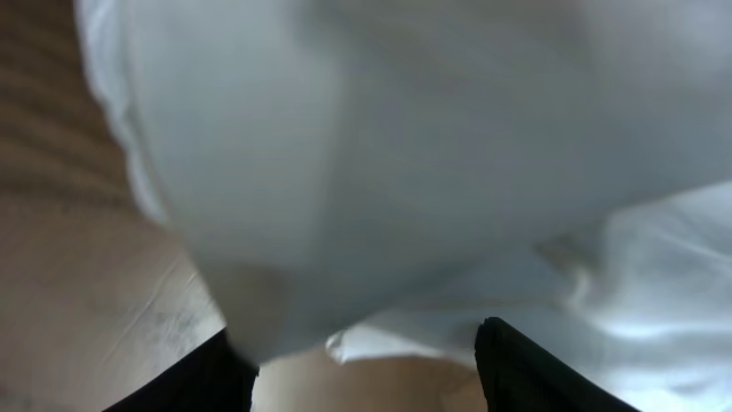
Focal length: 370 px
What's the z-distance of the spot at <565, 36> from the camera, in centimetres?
13.2 centimetres.

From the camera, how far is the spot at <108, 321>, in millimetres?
118 millimetres.

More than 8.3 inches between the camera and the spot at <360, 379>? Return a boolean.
False

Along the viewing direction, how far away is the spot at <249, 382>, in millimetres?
94 millimetres.

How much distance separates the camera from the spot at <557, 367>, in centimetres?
7.1 centimetres.

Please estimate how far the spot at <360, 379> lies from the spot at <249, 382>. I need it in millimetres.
55 millimetres.

